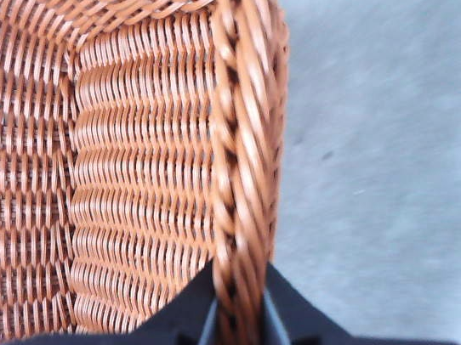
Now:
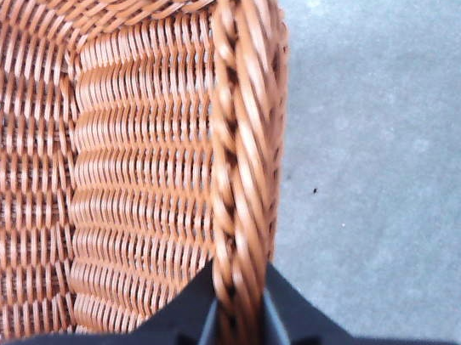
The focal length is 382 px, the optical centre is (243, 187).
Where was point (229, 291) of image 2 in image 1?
on the gripper
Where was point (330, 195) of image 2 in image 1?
[345, 160]
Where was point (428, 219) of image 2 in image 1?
[454, 186]
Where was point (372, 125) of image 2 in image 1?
[394, 80]
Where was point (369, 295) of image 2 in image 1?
[387, 268]
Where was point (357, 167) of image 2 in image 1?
[376, 129]
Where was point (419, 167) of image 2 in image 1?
[447, 129]
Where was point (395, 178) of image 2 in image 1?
[418, 141]
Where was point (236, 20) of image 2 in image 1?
moved
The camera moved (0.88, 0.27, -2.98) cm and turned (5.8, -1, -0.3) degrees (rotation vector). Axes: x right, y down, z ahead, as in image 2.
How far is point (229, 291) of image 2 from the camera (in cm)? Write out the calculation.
Same point in image 1: it moves with the camera, so can't triangulate
Depth ≈ 9.8 cm
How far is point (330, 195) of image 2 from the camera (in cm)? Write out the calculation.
Same point in image 1: (345, 160)
Lens distortion: small
With the camera's turn undone = (345, 160) rotated by (-5.8, 1, 0.3) degrees = (352, 199)
Shift in x = 352 − 330 = 22 px
Pixels from centre = 352 − 243 = 109 px
Depth = (focal length × move right − pixels from centre × move ahead) / shift = (382 × 0.88 − 109 × (-2.98)) / 22 = (336.16 − (-324.82)) / 22 = 660.98 / 22 = 30.0 cm
